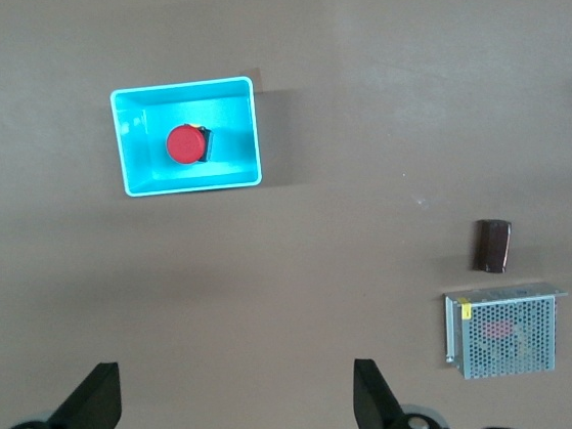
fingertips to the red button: 2.6 inches to the left / 4.6 inches up / 9.5 inches forward
